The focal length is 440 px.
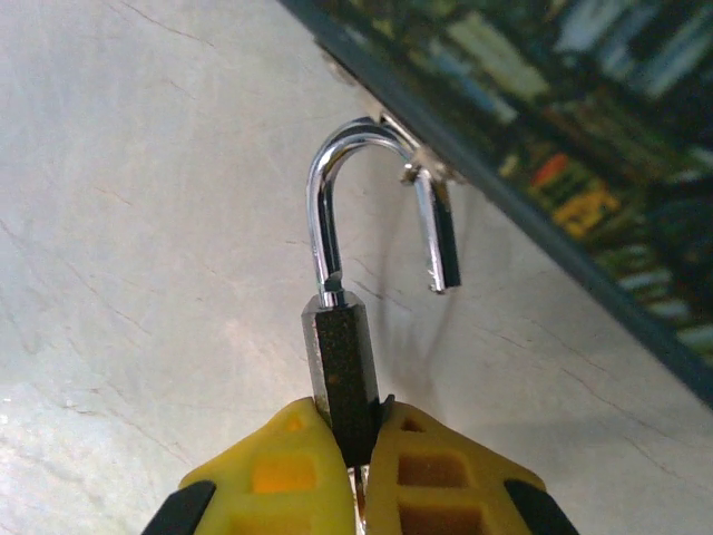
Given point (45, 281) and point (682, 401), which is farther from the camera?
point (45, 281)

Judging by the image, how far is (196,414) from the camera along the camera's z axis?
13.8cm

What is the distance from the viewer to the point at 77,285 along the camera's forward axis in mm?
155

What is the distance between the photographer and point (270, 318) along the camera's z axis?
126 mm

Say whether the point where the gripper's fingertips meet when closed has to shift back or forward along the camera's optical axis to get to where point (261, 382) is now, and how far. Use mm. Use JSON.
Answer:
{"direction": "forward", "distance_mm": 36}

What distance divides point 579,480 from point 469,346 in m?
0.04

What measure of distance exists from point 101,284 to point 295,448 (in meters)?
0.11

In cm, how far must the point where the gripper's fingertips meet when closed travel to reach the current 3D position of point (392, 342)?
2.7

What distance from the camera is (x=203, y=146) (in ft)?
0.43

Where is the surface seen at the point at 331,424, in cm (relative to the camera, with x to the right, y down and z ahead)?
(-0.4, 2.9, 8.3)

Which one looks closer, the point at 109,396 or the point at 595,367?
the point at 595,367

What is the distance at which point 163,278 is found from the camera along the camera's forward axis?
0.459 ft

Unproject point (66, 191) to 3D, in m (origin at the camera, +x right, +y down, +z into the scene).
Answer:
(-0.102, -0.028, 0.155)

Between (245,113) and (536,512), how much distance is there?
0.12 m

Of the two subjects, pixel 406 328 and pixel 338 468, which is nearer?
pixel 338 468

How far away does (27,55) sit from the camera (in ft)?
0.52

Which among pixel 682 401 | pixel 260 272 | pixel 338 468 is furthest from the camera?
pixel 260 272

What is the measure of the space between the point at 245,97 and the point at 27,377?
0.457ft

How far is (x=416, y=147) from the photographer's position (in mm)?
68

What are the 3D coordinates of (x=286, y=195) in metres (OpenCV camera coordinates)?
(-0.018, -0.020, 0.122)

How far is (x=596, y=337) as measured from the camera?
0.313ft

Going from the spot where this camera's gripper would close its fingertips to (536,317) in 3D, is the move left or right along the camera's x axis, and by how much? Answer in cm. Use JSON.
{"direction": "right", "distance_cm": 4.1}

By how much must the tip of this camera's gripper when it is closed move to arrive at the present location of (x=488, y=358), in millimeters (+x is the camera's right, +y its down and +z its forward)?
(31, -14, 11)

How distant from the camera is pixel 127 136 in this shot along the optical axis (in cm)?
14.3

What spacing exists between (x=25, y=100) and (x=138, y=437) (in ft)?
0.42

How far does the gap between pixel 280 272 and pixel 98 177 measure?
0.08 metres

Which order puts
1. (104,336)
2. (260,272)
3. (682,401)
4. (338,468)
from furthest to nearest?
(104,336), (260,272), (682,401), (338,468)
